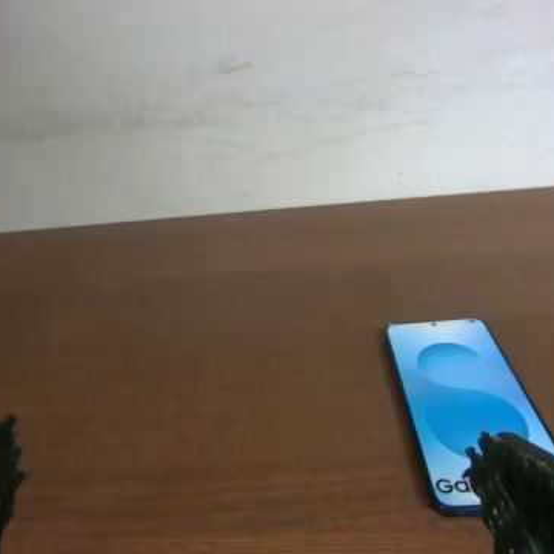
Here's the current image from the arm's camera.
Operator: Would the gripper still be short of the phone after advancing 10 centimetres in the direction it points? Reply YES or NO.
Robot: YES
Operator: lateral offset of the phone from the gripper fingers in centimeters? A rough figure will do.
Robot: right 13 centimetres
